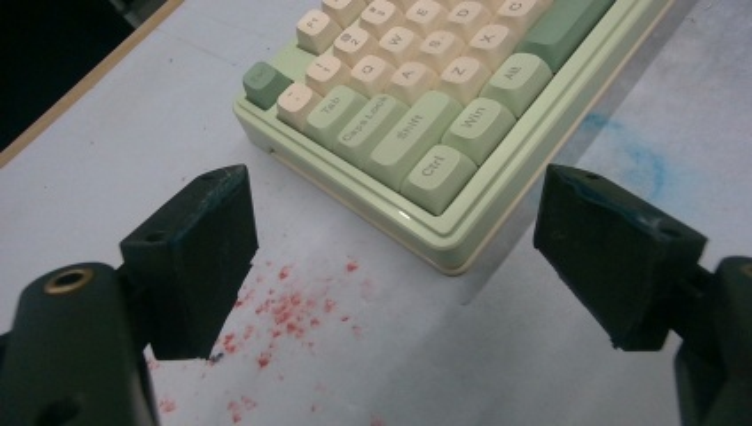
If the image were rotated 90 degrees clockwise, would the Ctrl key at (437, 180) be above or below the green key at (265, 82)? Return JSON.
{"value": "below"}

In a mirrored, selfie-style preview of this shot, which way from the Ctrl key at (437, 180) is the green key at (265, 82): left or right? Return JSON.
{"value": "right"}

